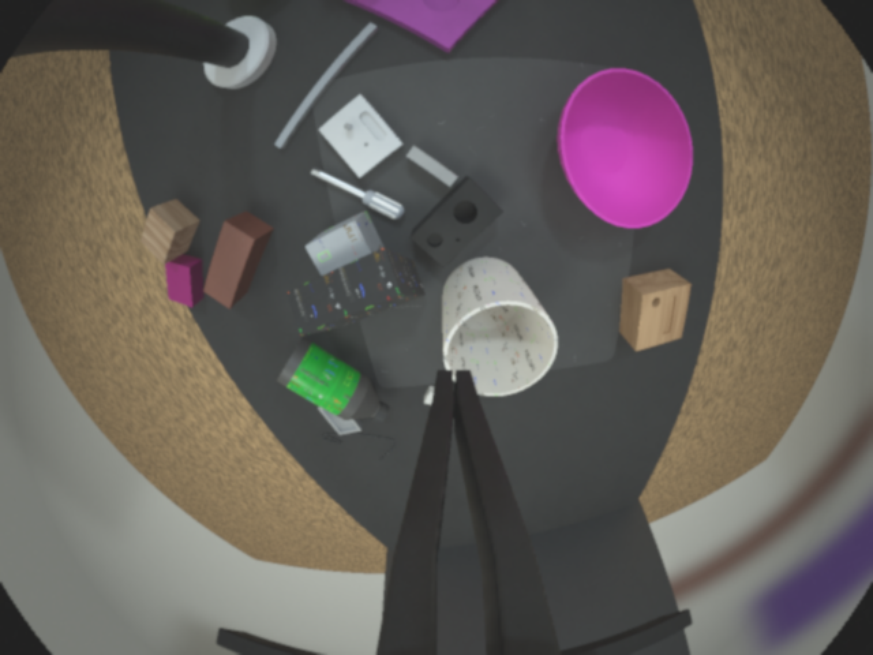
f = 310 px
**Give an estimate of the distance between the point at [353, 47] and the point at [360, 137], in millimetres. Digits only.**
105

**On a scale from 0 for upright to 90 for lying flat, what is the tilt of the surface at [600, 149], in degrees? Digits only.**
90

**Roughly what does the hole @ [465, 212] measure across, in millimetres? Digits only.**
24

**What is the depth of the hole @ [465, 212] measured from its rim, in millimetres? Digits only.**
30

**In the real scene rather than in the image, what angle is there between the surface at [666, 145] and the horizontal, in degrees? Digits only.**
62

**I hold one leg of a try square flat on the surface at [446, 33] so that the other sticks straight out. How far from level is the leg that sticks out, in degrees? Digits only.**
90

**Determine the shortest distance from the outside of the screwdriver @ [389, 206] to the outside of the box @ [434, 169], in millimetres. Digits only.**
46

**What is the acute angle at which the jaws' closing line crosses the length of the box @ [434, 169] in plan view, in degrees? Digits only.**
36

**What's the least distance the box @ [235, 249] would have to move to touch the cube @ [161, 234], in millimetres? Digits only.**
64

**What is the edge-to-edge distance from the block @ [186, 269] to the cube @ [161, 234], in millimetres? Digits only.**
8

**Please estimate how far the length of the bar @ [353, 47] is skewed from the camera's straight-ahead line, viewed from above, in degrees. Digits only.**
42

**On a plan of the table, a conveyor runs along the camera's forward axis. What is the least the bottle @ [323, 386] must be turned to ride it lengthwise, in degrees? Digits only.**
49

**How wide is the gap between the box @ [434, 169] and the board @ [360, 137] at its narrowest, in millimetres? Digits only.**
10

